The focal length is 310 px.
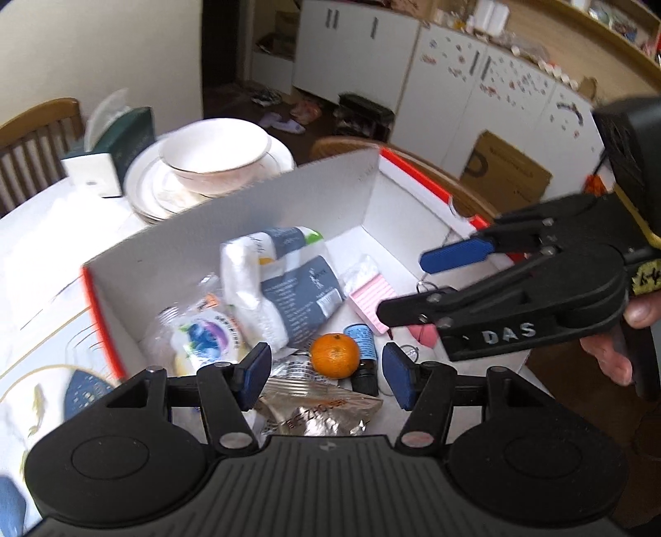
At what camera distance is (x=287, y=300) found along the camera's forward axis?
9.07 inches

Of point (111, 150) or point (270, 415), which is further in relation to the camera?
point (111, 150)

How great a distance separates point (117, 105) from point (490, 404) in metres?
0.524

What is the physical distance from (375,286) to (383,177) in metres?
0.115

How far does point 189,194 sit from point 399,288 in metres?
0.248

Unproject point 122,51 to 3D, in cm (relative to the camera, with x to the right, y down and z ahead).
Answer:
(-68.9, -75.3, 65.6)

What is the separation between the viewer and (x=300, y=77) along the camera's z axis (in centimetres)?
210.5

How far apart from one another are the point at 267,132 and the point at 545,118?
1.740 meters

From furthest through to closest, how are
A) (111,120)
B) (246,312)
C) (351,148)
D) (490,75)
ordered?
1. (490,75)
2. (351,148)
3. (111,120)
4. (246,312)

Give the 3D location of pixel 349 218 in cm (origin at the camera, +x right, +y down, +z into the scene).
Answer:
(2.3, -6.2, 33.6)

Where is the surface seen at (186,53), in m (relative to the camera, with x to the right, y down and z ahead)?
(-0.526, -0.831, 0.844)

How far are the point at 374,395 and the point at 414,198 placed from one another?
0.181 meters

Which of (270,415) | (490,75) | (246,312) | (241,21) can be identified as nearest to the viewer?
(270,415)

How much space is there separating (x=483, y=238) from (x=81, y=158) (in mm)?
446

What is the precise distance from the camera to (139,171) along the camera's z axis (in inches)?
12.03

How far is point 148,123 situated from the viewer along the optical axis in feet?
1.242

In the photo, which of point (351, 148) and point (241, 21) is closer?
point (351, 148)

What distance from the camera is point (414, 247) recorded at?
310 millimetres

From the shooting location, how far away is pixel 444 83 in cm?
141.3

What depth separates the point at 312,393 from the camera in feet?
0.604

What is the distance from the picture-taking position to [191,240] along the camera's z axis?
0.209 metres

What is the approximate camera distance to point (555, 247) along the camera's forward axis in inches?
4.72
